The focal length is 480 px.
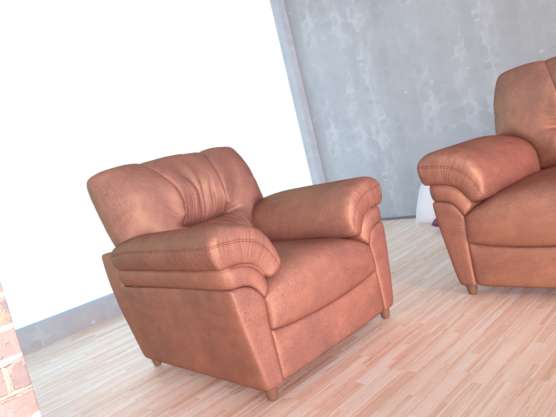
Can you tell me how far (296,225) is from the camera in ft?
7.04

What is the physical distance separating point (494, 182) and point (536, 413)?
1.03 m

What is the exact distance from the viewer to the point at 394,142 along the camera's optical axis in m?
4.20

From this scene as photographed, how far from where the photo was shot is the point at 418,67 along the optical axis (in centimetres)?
387

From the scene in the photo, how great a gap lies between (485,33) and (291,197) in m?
2.21

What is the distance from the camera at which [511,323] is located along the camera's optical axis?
5.80ft

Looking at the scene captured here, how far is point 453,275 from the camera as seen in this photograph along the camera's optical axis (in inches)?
96.9

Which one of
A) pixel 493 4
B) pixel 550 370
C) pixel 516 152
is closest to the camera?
pixel 550 370

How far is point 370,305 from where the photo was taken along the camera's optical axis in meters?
1.98

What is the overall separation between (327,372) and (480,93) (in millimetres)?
2693

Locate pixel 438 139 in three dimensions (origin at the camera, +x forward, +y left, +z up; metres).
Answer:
(3.90, -1.30, 0.56)

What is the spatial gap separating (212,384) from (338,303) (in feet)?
1.90

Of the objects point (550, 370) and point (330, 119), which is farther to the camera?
point (330, 119)

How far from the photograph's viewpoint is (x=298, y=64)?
475cm

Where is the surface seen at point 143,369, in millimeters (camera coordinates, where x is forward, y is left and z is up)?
(2192, 614, -733)

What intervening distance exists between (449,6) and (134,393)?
3345 mm

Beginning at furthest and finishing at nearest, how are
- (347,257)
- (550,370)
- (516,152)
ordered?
(516,152) → (347,257) → (550,370)

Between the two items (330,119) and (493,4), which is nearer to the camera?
(493,4)

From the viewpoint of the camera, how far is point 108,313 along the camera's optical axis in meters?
3.27

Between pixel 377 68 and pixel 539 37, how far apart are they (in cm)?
129

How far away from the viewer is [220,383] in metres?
1.85

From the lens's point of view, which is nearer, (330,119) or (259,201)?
(259,201)

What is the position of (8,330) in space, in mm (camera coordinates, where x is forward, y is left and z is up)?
(900, 503, -229)
